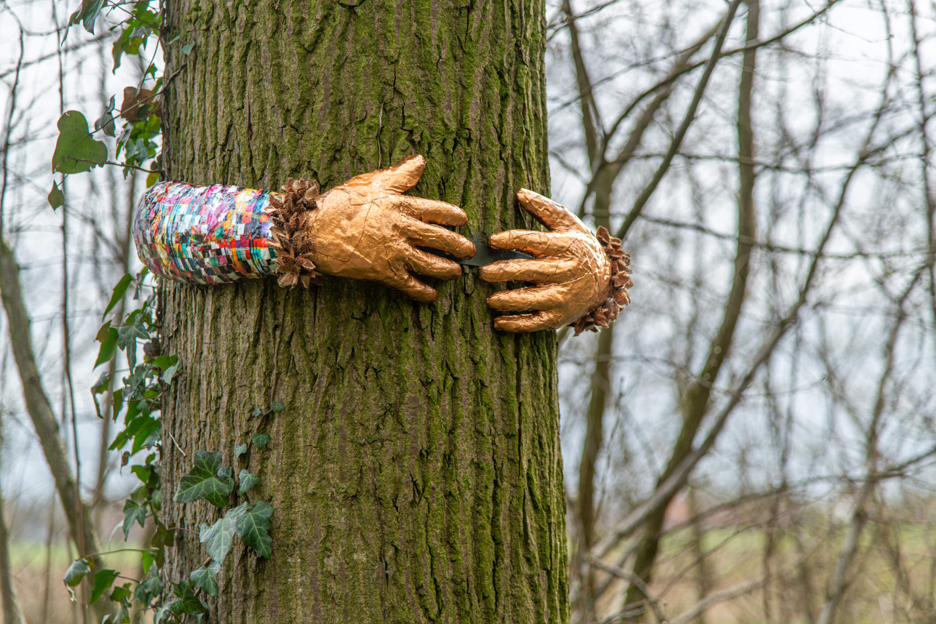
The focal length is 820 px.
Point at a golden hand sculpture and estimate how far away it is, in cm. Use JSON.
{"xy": [369, 232], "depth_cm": 94.5}
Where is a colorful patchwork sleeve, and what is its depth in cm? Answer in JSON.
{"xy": [204, 232], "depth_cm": 99.5}
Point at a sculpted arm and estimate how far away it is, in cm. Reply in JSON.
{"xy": [302, 232], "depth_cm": 94.9}
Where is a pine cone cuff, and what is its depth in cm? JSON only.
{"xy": [294, 233], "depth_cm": 95.1}
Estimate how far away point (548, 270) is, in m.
1.034
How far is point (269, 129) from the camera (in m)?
1.040
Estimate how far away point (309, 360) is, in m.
1.000
